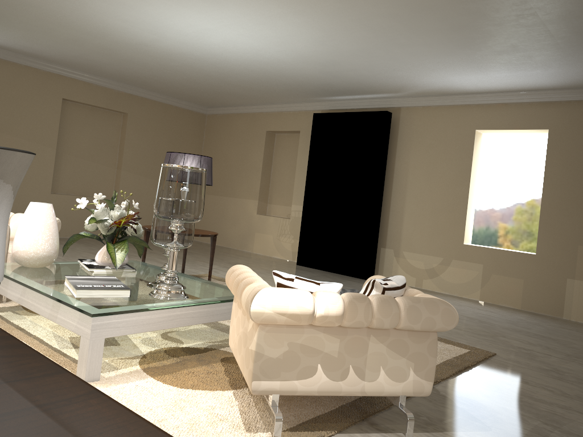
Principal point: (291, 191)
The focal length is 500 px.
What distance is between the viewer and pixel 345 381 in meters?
1.92

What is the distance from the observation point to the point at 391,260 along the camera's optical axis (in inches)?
252

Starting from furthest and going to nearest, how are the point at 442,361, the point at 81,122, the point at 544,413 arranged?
the point at 81,122, the point at 442,361, the point at 544,413

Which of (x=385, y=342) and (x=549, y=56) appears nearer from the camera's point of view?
(x=385, y=342)

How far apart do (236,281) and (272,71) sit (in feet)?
13.9

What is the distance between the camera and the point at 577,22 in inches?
141

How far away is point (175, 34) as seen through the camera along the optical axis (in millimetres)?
4940

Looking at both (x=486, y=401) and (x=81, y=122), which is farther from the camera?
(x=81, y=122)

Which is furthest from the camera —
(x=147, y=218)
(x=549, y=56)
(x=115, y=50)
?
(x=147, y=218)

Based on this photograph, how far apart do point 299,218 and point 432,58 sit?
11.0 ft

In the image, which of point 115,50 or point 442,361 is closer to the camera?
point 442,361

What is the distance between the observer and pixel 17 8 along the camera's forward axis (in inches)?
184

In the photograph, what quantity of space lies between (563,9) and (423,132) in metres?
2.93

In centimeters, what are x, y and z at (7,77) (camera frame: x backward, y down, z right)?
(-643, -146, -362)

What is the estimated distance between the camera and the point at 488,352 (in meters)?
3.40

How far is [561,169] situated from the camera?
207 inches

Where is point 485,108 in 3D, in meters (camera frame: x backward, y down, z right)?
(-5.81, -0.96, 2.24)

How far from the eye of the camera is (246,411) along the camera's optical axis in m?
2.04

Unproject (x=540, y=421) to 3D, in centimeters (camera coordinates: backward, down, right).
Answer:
(-231, 106, 114)

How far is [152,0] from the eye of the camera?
409 centimetres

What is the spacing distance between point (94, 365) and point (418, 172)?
488 cm

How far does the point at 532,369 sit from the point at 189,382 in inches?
85.5

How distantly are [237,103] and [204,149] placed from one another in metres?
1.20
